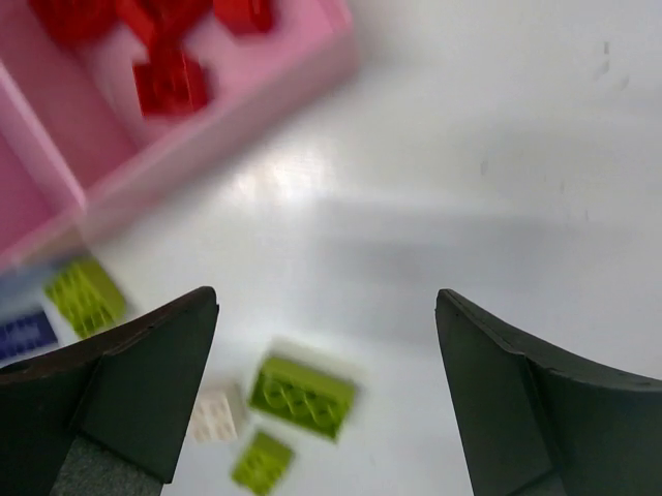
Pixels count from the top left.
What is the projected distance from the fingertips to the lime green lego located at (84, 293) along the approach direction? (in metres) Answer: ~0.060 metres
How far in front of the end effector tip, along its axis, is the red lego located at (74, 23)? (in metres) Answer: ~0.161 metres
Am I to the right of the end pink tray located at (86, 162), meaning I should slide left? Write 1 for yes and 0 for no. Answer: 1
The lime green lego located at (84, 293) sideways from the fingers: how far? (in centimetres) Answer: Left by 15.9 centimetres
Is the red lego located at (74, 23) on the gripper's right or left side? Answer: Left
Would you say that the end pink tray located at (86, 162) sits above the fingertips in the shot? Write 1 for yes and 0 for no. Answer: 1
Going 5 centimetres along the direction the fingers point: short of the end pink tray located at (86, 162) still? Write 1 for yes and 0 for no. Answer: 1
